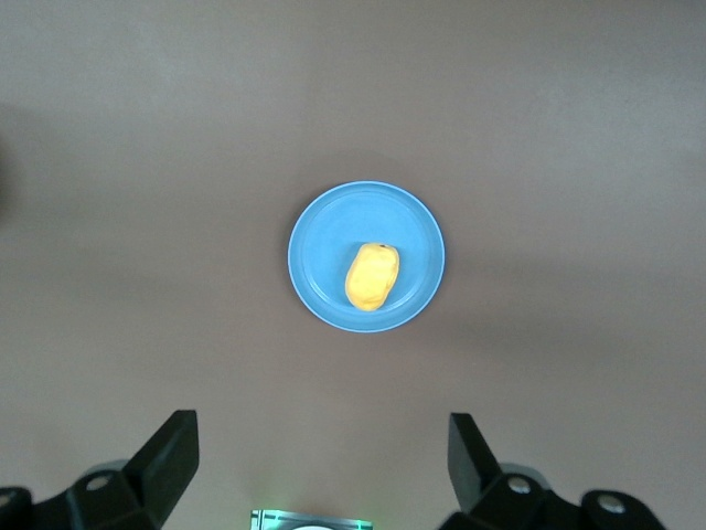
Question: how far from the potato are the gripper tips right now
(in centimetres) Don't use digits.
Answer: thirty-six centimetres

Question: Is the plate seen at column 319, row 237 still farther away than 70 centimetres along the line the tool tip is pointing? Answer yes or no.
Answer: no

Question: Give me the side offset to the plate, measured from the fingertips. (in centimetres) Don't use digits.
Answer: three centimetres to the left

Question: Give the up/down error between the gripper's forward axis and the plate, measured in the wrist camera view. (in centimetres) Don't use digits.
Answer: five centimetres up

